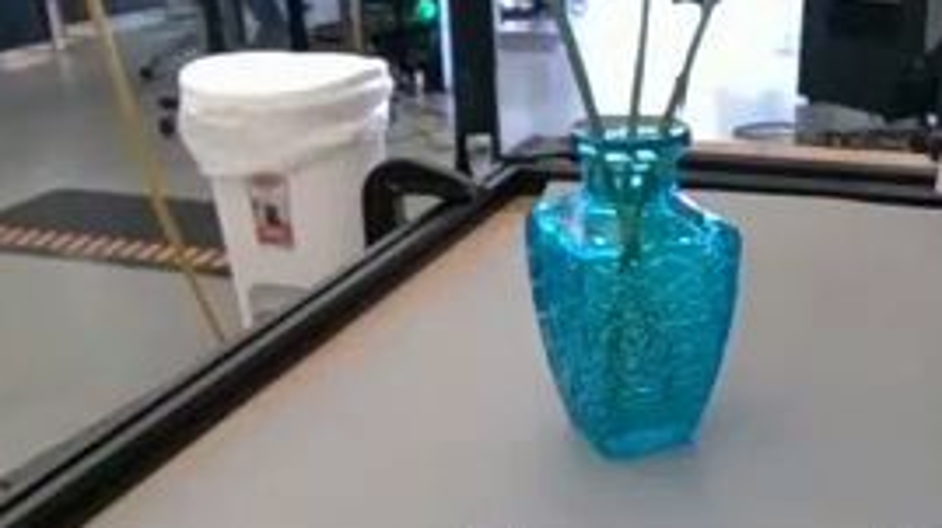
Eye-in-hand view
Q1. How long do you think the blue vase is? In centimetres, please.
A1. Roughly 13.2 centimetres.

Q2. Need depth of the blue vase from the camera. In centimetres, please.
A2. Depth: 42.4 centimetres.

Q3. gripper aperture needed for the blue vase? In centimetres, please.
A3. 8.0 centimetres or so.

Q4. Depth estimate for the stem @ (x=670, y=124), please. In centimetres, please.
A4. Its depth is about 43.2 centimetres.

